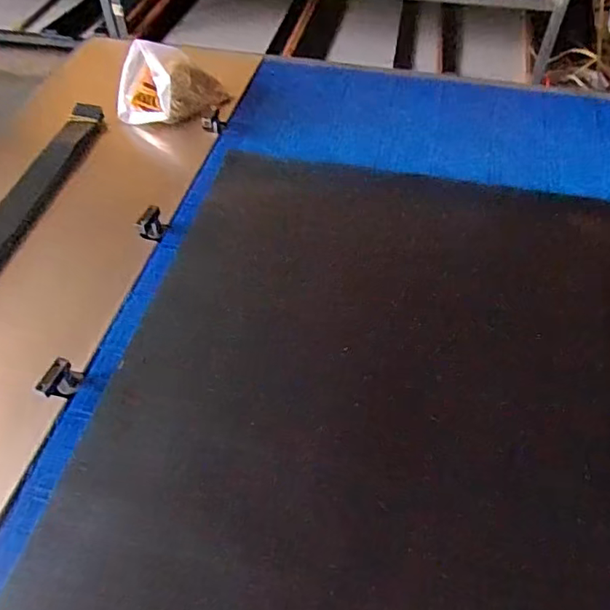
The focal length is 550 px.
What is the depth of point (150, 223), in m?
0.858
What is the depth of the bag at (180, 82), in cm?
104.0
